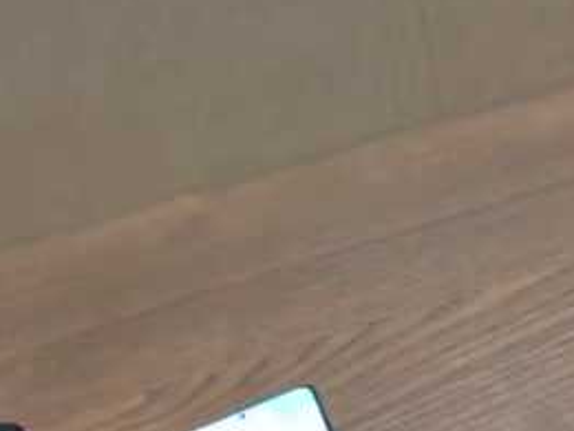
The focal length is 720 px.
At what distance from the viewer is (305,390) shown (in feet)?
1.170

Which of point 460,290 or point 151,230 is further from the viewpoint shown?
point 151,230

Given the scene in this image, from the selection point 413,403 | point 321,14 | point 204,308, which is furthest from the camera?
point 321,14

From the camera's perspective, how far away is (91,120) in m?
0.605

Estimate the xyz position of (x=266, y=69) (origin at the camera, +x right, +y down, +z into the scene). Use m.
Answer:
(-0.015, -0.120, 0.598)

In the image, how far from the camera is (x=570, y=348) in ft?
1.111

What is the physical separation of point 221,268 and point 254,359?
11.0 cm

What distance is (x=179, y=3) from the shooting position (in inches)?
22.50

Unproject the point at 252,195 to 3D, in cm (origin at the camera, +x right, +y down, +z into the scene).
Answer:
(-2.5, -1.6, 59.7)

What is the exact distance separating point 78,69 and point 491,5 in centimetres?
33.9

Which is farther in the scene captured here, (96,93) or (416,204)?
(96,93)

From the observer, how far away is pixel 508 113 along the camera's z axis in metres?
0.599

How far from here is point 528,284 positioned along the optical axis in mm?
391

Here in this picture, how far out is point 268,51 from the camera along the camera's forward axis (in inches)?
23.29

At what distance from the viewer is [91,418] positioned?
405 millimetres

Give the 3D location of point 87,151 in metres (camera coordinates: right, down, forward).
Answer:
(-0.160, -0.052, 0.615)

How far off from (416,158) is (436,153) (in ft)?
0.054

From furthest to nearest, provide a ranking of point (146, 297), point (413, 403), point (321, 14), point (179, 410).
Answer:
point (321, 14) > point (146, 297) > point (179, 410) > point (413, 403)

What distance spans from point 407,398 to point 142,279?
24.5 centimetres

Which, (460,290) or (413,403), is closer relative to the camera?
(413,403)

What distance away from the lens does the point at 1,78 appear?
586 millimetres

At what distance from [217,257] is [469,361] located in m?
0.224

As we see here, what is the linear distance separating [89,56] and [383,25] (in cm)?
23.4
